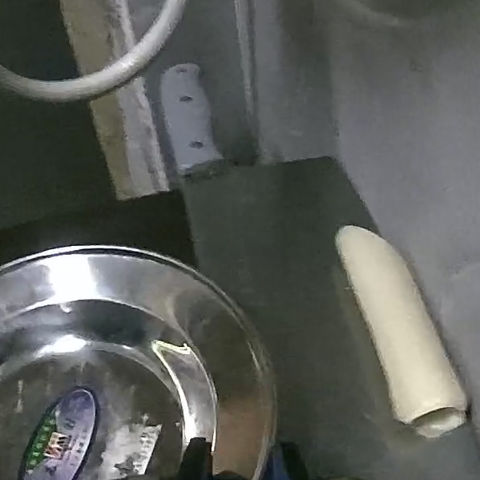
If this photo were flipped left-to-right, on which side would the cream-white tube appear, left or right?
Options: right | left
left
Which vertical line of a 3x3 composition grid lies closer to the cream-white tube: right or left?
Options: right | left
right
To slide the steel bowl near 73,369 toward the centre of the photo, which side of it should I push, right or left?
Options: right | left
left
